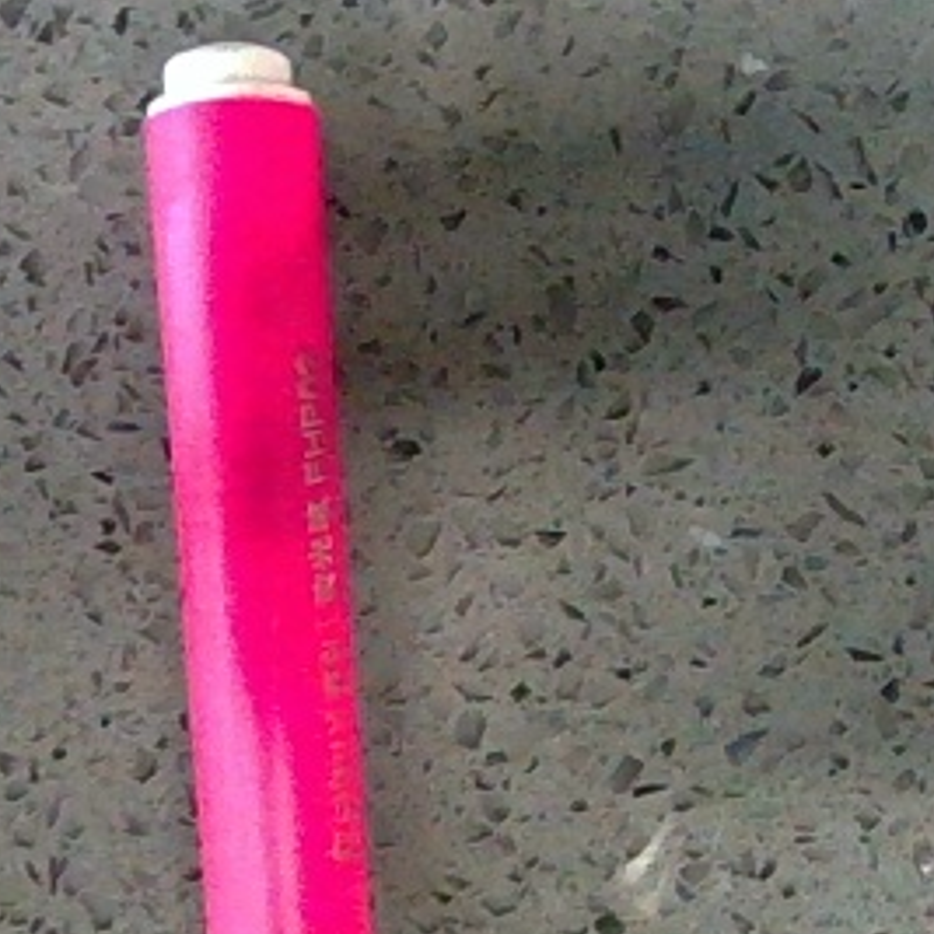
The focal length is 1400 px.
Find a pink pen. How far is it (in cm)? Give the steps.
Position in the image: (236, 194)
Edges: (183, 609), (347, 598)
Span in the image = sqrt((347 - 183)^2 + (609 - 598)^2) = 164 px
Real span ≈ 1.5 cm
Depth = focal length * real span / span in the image = 1400 * 1.5 / 164 = 12.8 cm
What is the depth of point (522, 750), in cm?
13.1
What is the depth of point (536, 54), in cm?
13.0
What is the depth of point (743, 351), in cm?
12.8
